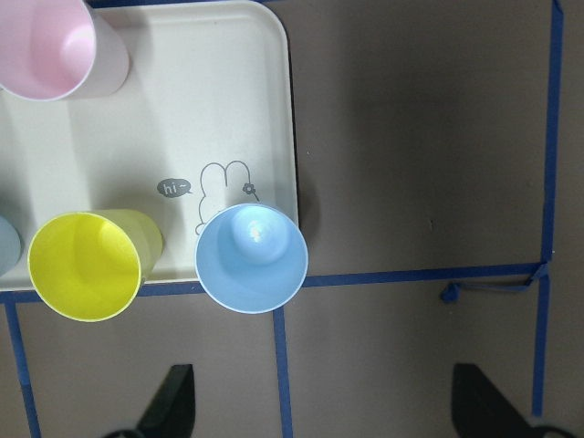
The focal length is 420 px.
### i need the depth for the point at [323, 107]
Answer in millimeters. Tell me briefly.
About 350 mm from the camera.

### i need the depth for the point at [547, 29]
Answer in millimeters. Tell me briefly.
About 338 mm from the camera.

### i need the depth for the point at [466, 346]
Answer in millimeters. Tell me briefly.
About 390 mm from the camera.

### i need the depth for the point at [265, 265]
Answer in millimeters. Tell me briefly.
About 362 mm from the camera.

